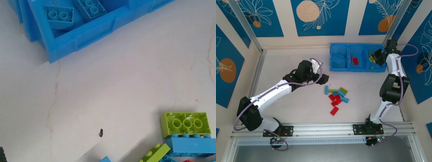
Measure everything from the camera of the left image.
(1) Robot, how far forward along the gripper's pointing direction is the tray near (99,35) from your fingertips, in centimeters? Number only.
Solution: 27.9
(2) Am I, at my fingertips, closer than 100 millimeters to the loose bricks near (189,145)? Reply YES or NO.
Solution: NO
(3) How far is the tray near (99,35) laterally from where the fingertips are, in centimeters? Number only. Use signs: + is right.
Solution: -3.2
